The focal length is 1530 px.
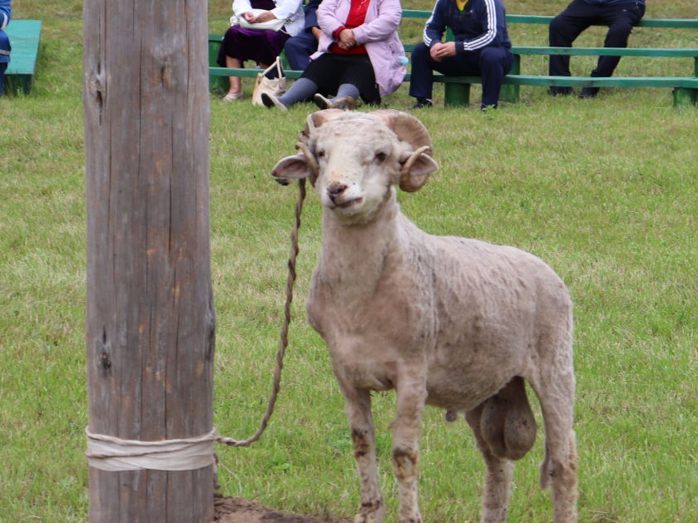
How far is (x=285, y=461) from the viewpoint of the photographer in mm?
5695

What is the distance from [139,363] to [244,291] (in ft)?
12.9

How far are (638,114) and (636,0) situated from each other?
1794 millimetres

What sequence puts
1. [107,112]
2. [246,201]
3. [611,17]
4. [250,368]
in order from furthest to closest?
[611,17], [246,201], [250,368], [107,112]

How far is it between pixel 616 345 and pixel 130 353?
11.7 feet

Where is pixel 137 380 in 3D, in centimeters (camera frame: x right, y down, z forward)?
(-56, 31, 408)

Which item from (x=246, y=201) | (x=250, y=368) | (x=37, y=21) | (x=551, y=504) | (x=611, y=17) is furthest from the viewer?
(x=37, y=21)

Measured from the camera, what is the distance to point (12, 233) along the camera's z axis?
29.6 ft

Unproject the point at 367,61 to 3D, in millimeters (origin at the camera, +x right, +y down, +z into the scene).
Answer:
(153, -1673, 12771)

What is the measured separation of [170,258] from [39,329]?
343 centimetres

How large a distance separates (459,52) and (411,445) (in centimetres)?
936

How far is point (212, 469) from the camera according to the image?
167 inches

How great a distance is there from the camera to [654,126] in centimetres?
1218

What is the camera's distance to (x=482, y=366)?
4.24 metres

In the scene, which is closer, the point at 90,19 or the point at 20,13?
the point at 90,19

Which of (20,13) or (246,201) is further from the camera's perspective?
(20,13)

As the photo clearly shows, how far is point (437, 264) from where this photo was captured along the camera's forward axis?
421cm

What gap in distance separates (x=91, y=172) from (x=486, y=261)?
1155 mm

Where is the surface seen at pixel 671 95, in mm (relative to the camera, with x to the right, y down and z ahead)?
(2997, -1544, 14100)

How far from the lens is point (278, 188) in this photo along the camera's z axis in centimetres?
1013

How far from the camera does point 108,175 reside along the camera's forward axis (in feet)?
13.2

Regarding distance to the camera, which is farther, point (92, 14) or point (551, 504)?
point (551, 504)

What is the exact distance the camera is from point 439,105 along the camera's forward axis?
13.7 metres
